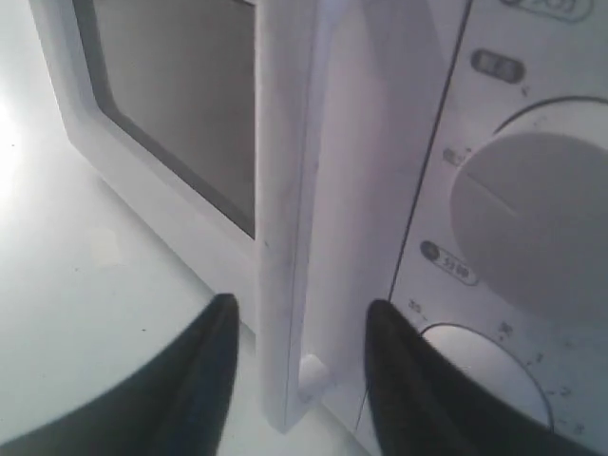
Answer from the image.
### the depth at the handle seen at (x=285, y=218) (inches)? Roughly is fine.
5

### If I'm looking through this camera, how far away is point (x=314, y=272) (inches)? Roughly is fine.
7

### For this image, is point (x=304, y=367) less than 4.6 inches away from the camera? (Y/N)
N.

